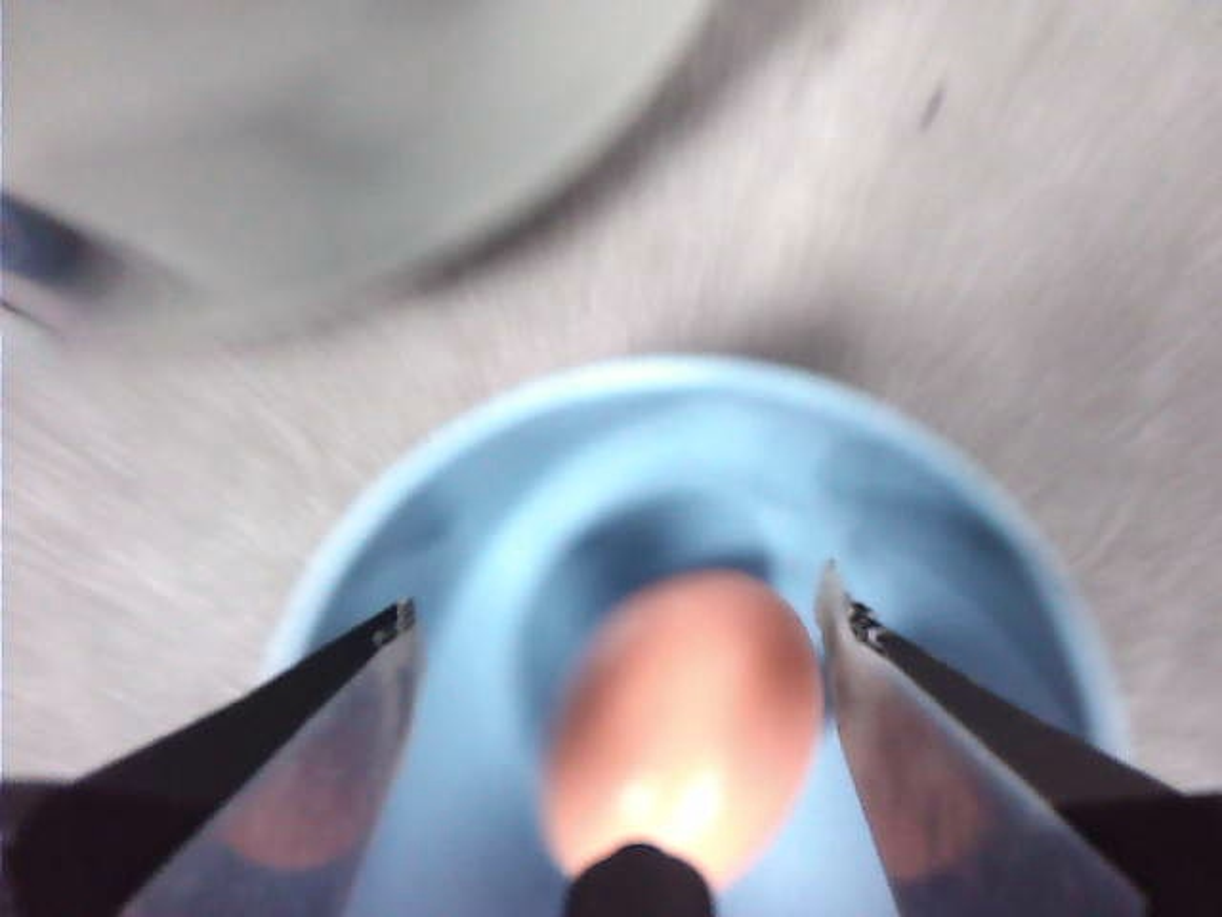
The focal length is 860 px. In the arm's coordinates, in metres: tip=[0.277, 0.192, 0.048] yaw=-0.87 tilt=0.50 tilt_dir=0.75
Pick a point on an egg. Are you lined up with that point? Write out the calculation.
Egg: at (688, 717)
Spot straight below the gripper: (626, 619)
Error right in the picture ≈ 0.010 m
Error up in the picture ≈ -0.015 m
Picture right, in the arm's axes = (cos(yaw), sin(yaw)) = (cos(-0.87), sin(-0.87)) = (0.645, -0.764)
Picture up, in the arm's axes = (-sin(yaw), cos(yaw)) = (0.764, 0.645)
Move = error right × picture right + error up × picture up = 0.010 × (0.645, -0.764) + (-0.015) × (0.764, 0.645) = (-0.005, -0.017) m
Target = tip + move = (0.277, 0.192) + (-0.005, -0.017) = (0.272, 0.175) m
Length of the move = √((-0.005)² + (-0.017)²) = 0.018 m
Lined up (within 0.02 m)? 0.018 < 0.02, so yes
